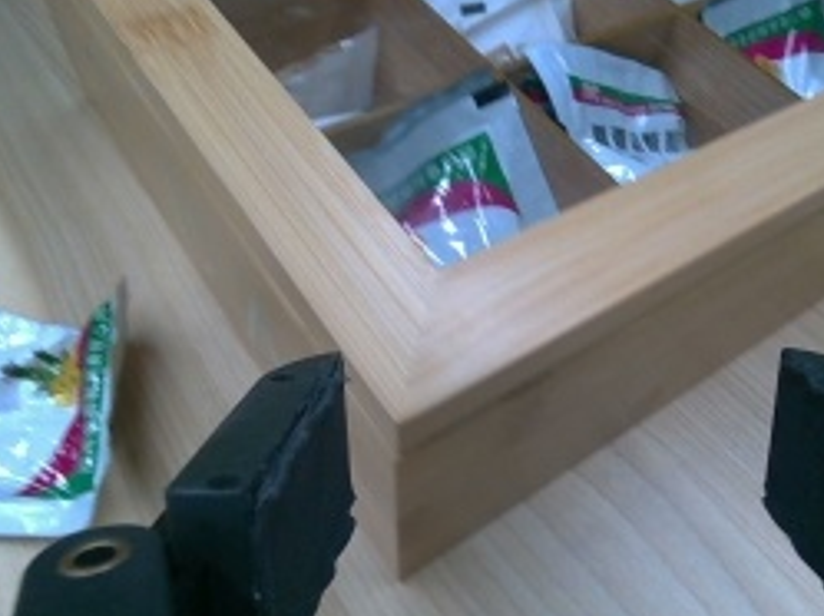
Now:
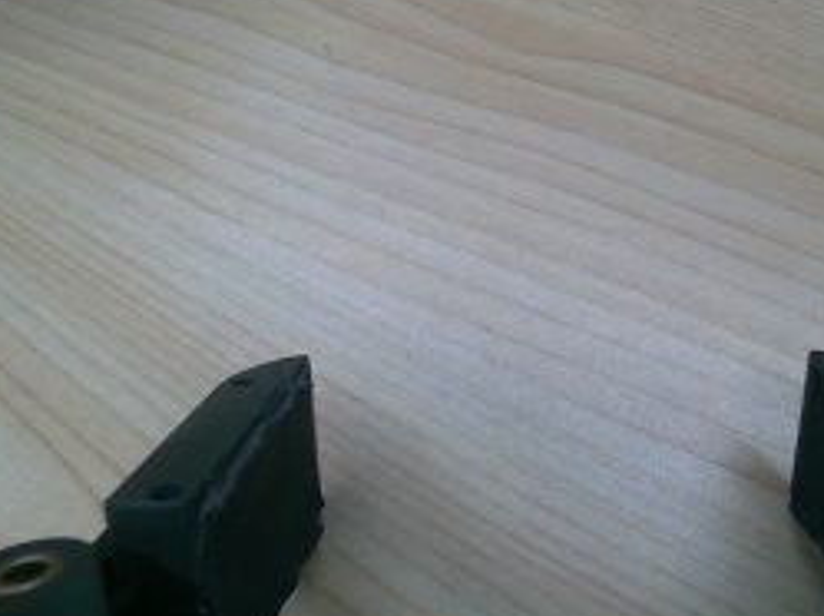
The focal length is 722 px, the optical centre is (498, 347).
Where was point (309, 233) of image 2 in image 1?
out of view
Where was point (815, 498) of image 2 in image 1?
on the gripper
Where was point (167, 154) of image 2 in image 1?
out of view
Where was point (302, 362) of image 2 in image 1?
on the gripper
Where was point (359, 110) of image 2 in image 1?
out of view
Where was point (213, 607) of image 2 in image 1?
on the gripper
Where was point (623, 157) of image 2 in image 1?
out of view
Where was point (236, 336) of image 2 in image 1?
out of view
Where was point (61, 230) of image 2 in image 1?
out of view
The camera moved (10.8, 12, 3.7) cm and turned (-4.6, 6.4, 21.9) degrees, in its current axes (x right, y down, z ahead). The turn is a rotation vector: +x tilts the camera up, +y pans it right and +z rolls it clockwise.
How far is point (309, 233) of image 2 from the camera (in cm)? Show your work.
In image 1: out of view, so can't triangulate
Estimated depth ≈ 13.0 cm
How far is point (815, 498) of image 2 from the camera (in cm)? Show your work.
In image 1: it moves with the camera, so can't triangulate
Estimated depth ≈ 9.2 cm
